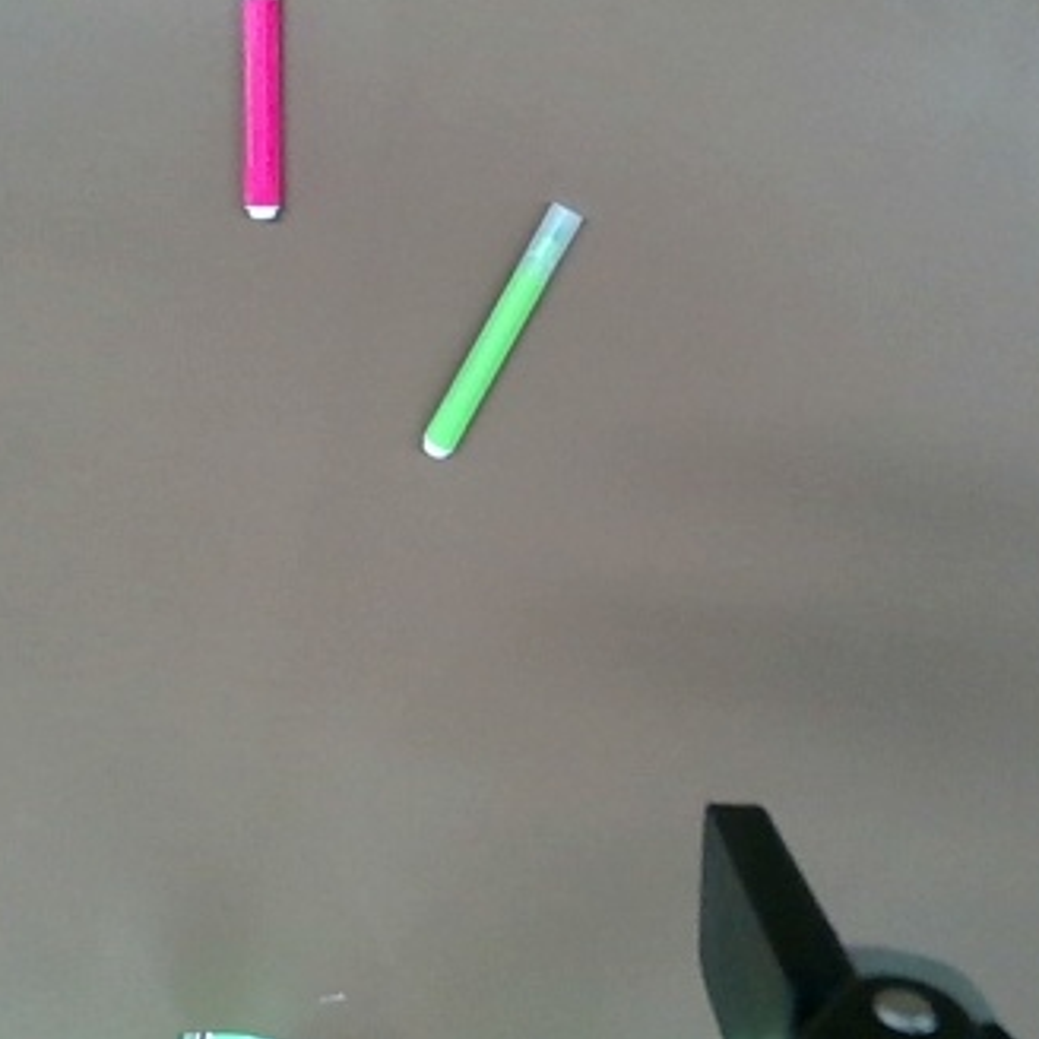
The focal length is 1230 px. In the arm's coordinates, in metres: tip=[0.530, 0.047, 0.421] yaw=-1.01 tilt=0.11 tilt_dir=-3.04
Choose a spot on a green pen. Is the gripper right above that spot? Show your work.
Green pen: at (495, 343)
Spot straight below the gripper: (448, 317)
Offset right in the image ≈ 0.022 m
Offset up in the image ≈ -0.012 m
Image right, in the arm's axes = (cos(yaw), sin(yaw)) = (cos(-1.01), sin(-1.01)) = (0.532, -0.847)
Image up, in the arm's axes = (-sin(yaw), cos(yaw)) = (0.847, 0.532)
Move = offset right × image right + offset up × image up = 0.022 × (0.532, -0.847) + (-0.012) × (0.847, 0.532) = (0.002, -0.025) m
New position = tip + move = (0.530, 0.047) + (0.002, -0.025) = (0.532, 0.022) m
Distance to move = √(0.002² + (-0.025)²) = 0.025 m
Lined up (within 0.02 m)? 0.025 ≥ 0.02, so no
